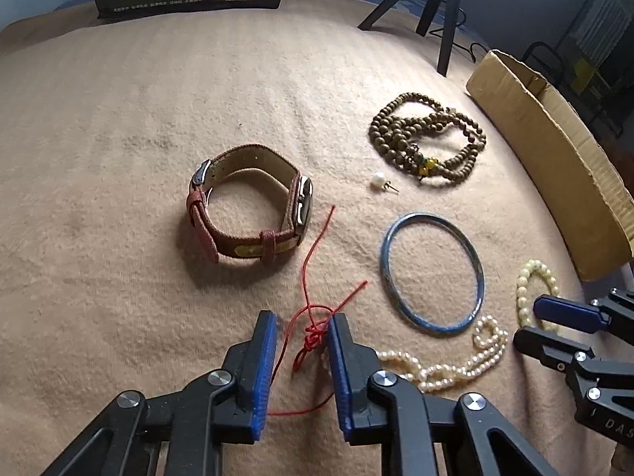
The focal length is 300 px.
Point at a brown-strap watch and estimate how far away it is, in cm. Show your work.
Position in the image: (262, 246)
Edges: (186, 203), (311, 203)
Span in the image = 311 − 186 = 125 px
Actual span ≈ 5.4 cm
Distance = focal length × actual span ÷ span in the image = 300 × 5.4 ÷ 125 = 13.0 cm
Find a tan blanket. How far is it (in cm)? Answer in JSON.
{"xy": [62, 281], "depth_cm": 10.6}
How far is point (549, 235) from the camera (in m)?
0.189
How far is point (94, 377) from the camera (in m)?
0.093
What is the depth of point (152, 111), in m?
0.163
